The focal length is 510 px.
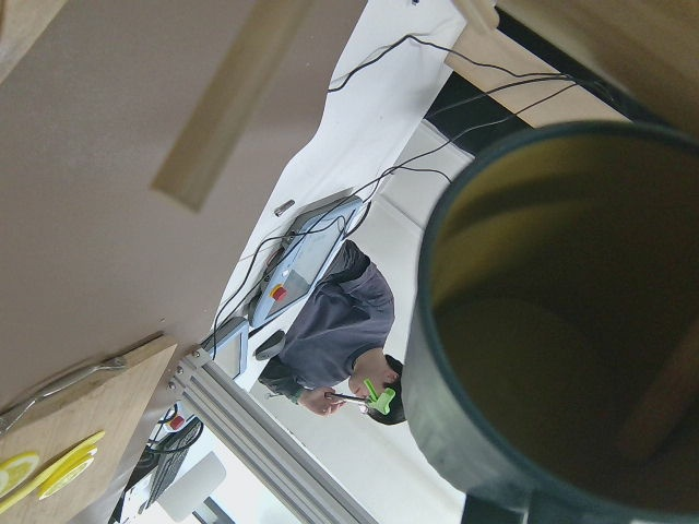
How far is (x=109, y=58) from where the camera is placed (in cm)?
24.4

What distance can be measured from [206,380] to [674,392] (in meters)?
0.54

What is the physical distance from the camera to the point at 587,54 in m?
0.09

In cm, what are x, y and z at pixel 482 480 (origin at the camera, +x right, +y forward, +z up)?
(2.9, 11.0, -4.7)

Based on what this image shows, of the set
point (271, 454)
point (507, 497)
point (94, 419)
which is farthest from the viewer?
point (271, 454)

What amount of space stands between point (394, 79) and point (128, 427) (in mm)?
634

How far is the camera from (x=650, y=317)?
143mm

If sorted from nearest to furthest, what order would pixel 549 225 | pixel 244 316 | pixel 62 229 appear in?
pixel 549 225 → pixel 62 229 → pixel 244 316

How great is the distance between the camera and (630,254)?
136 millimetres

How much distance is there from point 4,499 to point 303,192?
577 millimetres

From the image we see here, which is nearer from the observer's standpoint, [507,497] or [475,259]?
[507,497]

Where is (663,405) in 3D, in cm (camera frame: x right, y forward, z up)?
(8.1, 13.0, -3.6)

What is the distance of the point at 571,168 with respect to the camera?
12.3 cm

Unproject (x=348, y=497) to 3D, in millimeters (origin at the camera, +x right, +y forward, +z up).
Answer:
(-1, 568, -260)

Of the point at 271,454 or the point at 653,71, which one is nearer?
the point at 653,71

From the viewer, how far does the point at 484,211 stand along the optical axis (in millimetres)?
130

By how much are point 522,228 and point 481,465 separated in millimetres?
66

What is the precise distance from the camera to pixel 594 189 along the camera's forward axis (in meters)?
0.13

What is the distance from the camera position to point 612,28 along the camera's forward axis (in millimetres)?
84

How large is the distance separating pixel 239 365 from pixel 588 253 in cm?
109.9

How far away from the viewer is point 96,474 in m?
0.61

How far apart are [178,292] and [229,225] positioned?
3.22 inches

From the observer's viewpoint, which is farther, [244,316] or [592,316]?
[244,316]
